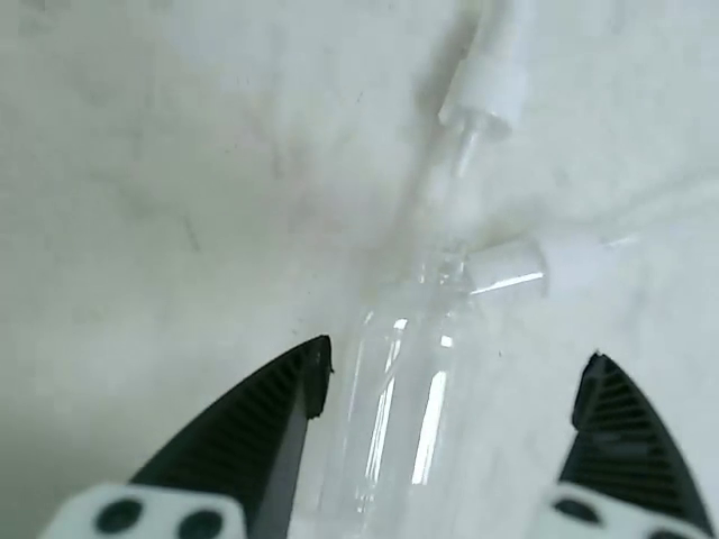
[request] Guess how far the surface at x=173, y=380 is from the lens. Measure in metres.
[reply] 0.167 metres
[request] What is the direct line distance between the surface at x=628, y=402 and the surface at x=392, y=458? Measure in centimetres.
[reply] 9.5 centimetres
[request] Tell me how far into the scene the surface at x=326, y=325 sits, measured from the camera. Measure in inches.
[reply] 6.7 inches
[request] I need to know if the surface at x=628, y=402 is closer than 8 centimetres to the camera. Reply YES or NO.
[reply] NO
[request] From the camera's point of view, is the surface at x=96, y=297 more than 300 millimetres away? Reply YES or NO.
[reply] NO
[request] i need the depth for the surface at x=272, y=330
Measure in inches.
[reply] 6.6 inches
